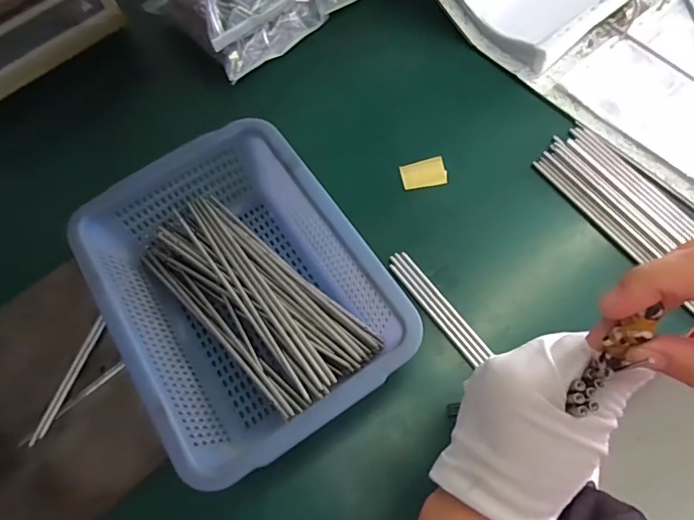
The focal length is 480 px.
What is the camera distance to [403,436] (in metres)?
0.476

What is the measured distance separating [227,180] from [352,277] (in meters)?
0.179

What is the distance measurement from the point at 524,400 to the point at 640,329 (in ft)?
0.210

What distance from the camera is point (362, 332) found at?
464mm

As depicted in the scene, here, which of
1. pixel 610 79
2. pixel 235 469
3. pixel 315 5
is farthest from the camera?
pixel 315 5

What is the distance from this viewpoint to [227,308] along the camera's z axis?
19.61 inches

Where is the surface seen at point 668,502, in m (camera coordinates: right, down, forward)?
(0.943, 0.713, 1.412)

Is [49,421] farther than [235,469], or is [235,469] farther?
[49,421]

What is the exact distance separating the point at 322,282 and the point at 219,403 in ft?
0.533

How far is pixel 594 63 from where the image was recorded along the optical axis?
0.600 metres

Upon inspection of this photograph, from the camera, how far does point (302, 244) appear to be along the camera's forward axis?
0.540 meters

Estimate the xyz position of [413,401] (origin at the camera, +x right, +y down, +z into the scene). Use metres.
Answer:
(0.066, 0.141, 0.478)

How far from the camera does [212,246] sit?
0.505 metres

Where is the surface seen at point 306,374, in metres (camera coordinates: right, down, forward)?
(-0.038, 0.108, 0.453)

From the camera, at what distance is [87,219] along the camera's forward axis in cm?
47.0

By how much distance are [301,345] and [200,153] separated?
23.1cm

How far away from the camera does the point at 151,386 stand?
40.3 cm

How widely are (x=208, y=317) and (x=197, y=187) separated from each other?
0.472 ft

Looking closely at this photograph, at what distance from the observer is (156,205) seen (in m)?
0.514

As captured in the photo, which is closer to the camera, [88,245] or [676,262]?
[676,262]

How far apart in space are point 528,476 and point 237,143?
1.364 ft

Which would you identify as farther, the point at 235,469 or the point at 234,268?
the point at 234,268

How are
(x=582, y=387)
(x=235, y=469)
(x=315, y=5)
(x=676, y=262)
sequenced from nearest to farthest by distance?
1. (x=676, y=262)
2. (x=582, y=387)
3. (x=235, y=469)
4. (x=315, y=5)
